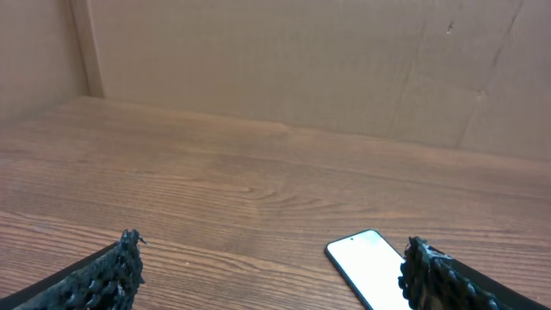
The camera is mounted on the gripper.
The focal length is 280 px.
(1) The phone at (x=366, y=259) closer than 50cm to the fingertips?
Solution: Yep.
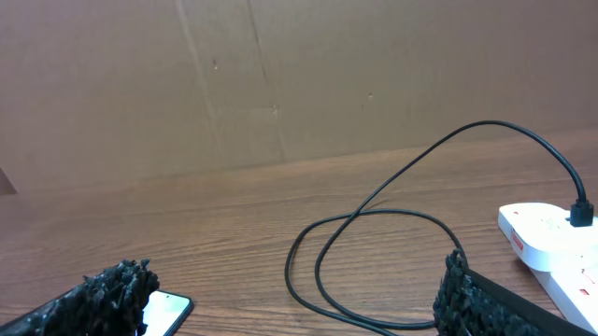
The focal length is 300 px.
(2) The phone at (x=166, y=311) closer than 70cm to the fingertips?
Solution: Yep.
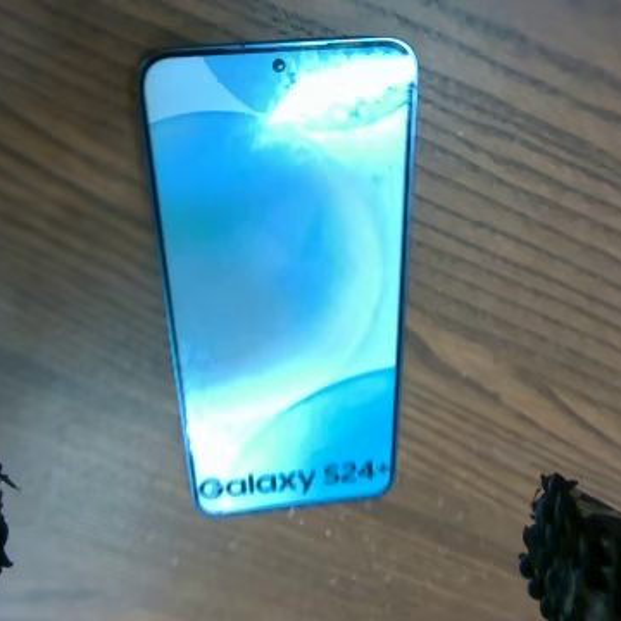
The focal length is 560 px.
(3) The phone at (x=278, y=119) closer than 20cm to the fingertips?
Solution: Yep.
